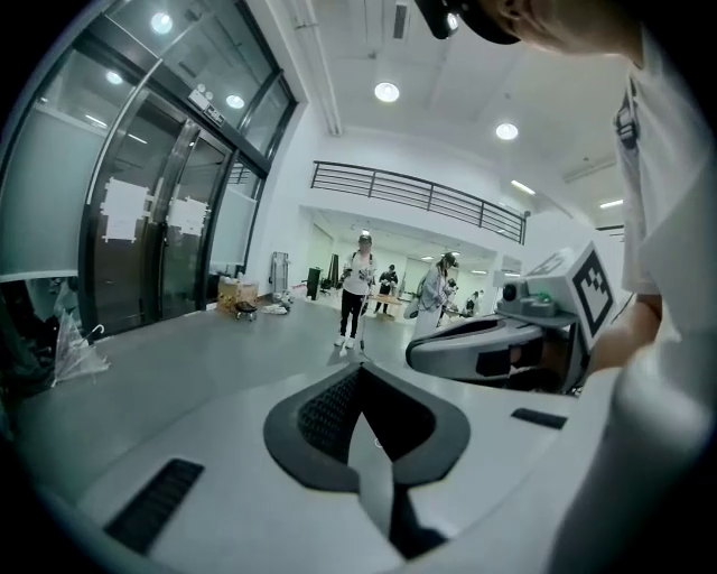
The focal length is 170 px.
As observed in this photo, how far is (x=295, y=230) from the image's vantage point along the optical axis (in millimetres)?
4208

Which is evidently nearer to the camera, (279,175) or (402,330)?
(279,175)

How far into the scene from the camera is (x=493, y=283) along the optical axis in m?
3.616

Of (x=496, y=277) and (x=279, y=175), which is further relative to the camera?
(x=496, y=277)

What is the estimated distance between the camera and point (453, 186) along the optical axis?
3.926 m

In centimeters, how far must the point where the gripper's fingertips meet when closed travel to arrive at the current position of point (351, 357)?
227.2

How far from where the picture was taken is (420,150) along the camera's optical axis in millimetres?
3872

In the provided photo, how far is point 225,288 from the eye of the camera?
7.507 feet

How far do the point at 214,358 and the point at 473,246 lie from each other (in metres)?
5.758

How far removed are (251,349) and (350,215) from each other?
3.818 metres

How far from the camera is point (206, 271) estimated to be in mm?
2046

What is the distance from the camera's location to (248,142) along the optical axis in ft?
6.557

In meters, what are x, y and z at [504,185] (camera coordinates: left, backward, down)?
(-4.500, -3.819, -3.031)

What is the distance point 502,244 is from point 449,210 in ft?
6.330

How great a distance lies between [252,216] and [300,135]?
219.4 cm

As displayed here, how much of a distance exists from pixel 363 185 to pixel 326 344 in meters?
3.862

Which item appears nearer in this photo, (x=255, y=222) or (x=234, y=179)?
(x=234, y=179)

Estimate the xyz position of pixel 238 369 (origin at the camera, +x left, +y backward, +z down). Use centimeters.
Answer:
(116.4, -131.8, 83.0)

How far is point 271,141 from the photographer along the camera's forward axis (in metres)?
2.713

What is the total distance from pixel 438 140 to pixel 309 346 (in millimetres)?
5964

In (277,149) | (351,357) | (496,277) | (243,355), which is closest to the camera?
(243,355)

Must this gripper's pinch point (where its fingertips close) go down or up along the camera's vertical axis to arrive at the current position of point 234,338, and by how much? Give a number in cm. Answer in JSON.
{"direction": "down", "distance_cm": 63.6}

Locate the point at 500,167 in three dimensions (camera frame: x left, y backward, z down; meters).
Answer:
(-4.273, -3.614, -3.514)

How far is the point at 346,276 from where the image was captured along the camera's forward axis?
2.595m

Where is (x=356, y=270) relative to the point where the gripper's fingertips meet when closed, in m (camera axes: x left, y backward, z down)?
(0.044, -2.431, -0.245)

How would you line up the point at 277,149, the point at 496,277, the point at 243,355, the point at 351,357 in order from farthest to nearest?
the point at 496,277, the point at 277,149, the point at 351,357, the point at 243,355

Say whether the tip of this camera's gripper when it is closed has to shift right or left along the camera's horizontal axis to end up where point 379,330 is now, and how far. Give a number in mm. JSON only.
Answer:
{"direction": "right", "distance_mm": 410}
